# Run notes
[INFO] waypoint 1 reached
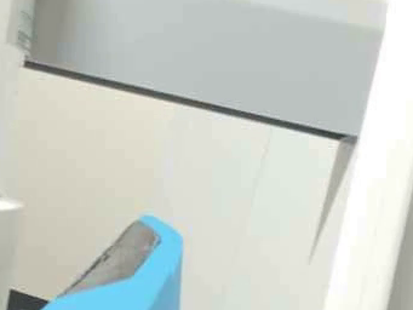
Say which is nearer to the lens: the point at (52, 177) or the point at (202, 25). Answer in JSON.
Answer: {"value": "point at (202, 25)"}
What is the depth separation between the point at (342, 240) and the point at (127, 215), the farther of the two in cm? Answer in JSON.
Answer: {"value_cm": 85.4}
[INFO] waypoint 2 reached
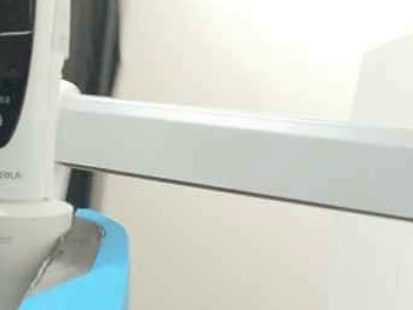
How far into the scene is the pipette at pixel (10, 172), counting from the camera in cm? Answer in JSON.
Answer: {"value_cm": 11.6}
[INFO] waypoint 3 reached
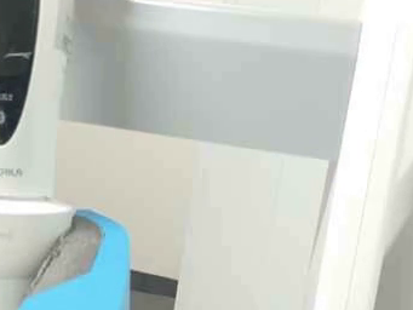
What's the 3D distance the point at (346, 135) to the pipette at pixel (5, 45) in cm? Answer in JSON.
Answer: {"value_cm": 12.0}
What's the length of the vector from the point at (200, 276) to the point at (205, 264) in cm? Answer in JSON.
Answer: {"value_cm": 1.5}
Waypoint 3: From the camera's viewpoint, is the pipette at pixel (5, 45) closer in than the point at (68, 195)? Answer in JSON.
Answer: {"value": true}
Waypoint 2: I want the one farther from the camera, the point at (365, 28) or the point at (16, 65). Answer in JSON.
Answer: {"value": "point at (365, 28)"}
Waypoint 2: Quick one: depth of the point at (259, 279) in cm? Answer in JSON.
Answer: {"value_cm": 114.3}
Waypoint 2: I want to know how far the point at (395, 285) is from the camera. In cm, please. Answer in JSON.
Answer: {"value_cm": 41.3}
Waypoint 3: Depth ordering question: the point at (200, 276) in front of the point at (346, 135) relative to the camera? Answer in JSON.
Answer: {"value": false}
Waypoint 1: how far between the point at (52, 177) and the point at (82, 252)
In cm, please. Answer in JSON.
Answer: {"value_cm": 16.4}
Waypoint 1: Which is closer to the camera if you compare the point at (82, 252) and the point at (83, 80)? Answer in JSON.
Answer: {"value": "point at (83, 80)"}
